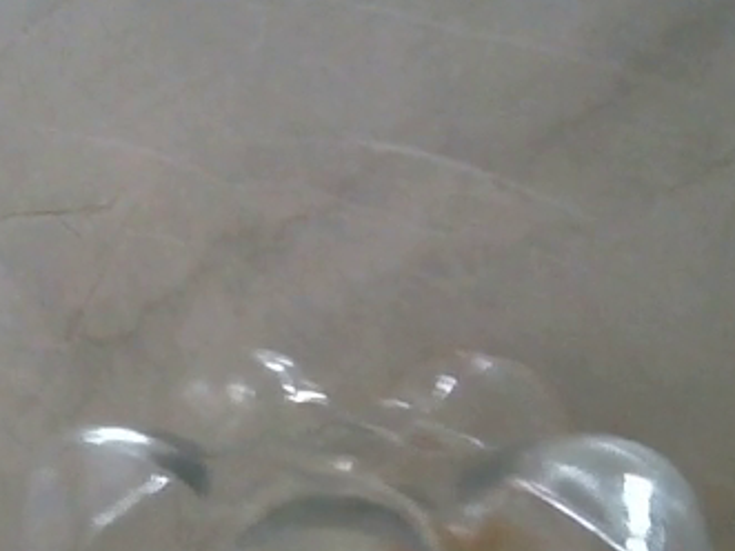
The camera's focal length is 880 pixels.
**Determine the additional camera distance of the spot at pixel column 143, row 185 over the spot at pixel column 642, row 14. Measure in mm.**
24 mm farther.

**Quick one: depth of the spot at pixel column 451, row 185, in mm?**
It's 99 mm away.

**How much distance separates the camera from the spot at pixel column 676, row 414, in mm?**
Depth: 95 mm.

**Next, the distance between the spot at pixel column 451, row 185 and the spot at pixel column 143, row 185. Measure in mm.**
~41 mm

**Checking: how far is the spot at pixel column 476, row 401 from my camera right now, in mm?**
About 103 mm.

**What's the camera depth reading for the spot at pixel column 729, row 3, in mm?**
Around 87 mm.

